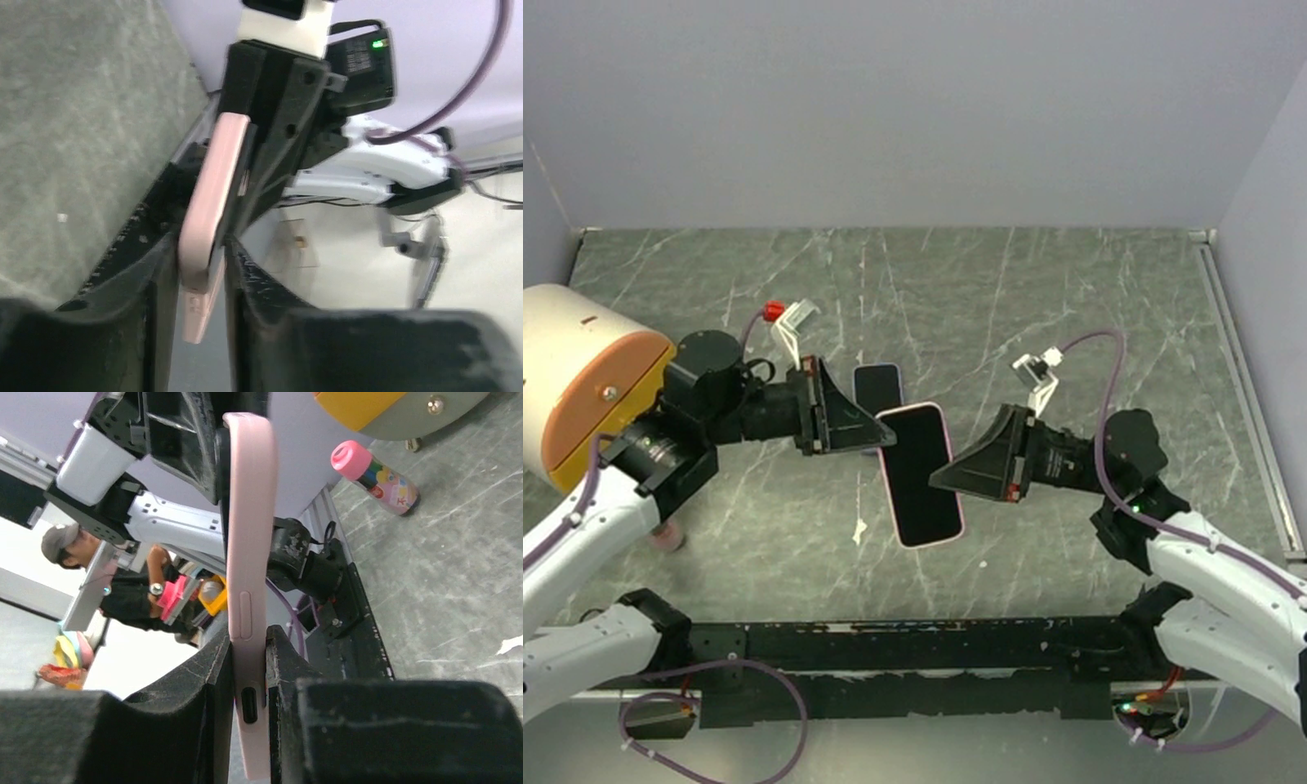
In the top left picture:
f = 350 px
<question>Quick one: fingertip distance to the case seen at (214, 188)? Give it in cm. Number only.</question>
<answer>2.6</answer>
